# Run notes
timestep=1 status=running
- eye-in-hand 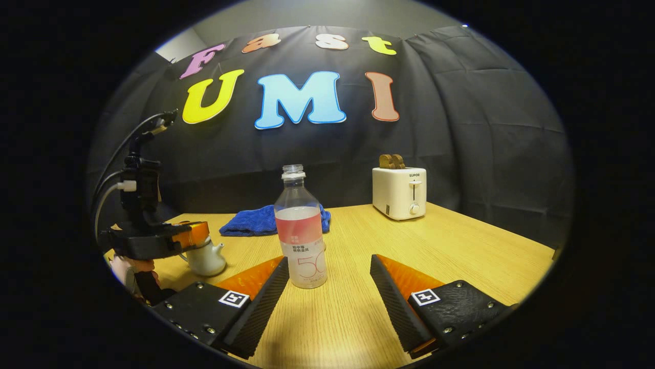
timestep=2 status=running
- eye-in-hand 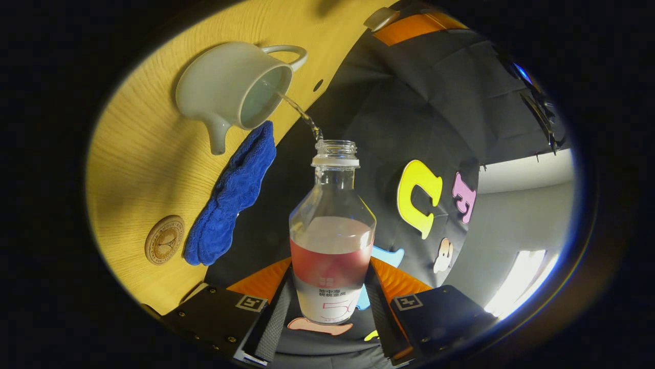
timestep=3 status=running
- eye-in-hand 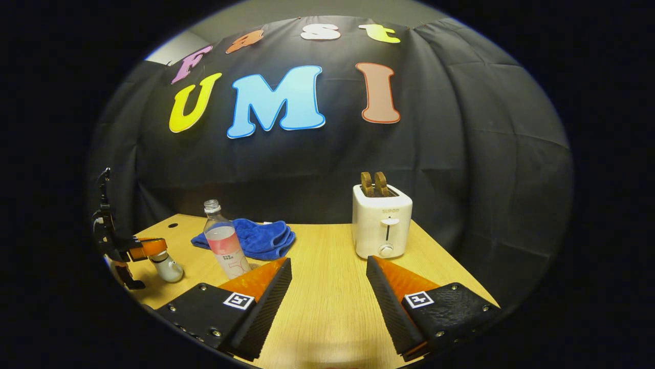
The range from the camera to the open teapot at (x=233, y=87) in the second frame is 65 mm.
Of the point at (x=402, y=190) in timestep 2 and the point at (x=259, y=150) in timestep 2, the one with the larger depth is the point at (x=402, y=190) in timestep 2.
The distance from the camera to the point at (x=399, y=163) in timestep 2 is 630 mm.
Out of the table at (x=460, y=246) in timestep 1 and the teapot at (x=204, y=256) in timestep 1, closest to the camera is the teapot.
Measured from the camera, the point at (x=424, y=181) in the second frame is 638 mm away.
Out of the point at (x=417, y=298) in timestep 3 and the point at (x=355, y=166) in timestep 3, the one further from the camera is the point at (x=355, y=166) in timestep 3.
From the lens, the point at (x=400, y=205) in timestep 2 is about 572 mm away.
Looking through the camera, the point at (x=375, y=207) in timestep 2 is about 560 mm away.
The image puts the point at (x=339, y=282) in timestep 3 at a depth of 277 mm.
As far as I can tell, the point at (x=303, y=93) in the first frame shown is 549 mm from the camera.
